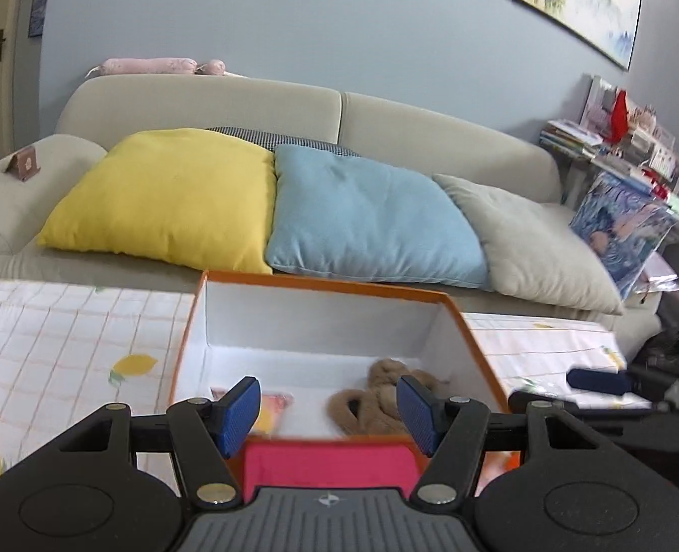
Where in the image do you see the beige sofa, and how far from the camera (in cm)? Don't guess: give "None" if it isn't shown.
(x=376, y=114), 116.9 cm

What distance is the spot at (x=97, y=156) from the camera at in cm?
About 89.9 cm.

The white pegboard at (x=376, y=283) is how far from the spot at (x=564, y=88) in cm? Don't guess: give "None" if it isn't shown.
None

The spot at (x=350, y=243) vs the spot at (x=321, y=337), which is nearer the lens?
The spot at (x=321, y=337).

